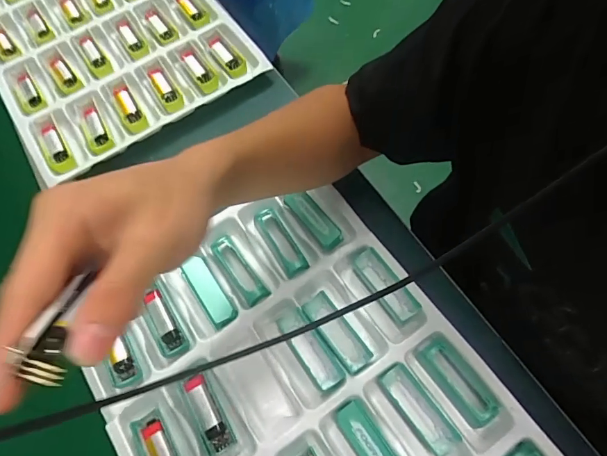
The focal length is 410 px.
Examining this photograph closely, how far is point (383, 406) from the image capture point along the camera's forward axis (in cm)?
38.5

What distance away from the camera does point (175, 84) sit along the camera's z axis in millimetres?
538

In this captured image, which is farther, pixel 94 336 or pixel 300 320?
pixel 300 320

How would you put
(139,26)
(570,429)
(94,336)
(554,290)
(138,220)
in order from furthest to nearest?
(139,26) → (570,429) → (554,290) → (138,220) → (94,336)

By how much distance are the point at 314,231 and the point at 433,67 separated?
0.676 feet

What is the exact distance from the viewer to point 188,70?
1.792 ft

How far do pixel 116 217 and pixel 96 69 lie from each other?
0.463 metres

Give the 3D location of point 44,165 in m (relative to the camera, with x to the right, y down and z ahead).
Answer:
(-0.309, -0.075, 0.491)

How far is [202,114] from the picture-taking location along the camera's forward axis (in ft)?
1.754

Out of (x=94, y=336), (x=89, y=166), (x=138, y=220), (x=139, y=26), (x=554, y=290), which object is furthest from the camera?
(x=139, y=26)

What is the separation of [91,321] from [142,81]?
1.511ft

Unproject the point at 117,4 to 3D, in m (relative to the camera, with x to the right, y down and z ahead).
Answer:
(-0.277, -0.333, 0.612)

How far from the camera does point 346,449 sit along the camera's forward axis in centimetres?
37.7

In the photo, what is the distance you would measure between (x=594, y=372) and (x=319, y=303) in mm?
229

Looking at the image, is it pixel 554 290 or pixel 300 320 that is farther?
pixel 300 320

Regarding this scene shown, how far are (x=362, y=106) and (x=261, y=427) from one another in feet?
1.004

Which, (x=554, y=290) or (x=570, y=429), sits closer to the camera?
(x=554, y=290)

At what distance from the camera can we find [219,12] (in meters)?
0.584

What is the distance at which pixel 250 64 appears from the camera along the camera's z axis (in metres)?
0.537

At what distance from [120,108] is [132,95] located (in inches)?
0.94

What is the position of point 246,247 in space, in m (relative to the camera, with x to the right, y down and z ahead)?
(-0.063, 0.021, 0.448)

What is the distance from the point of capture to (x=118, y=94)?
0.534 meters

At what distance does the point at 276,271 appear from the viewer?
0.441 metres
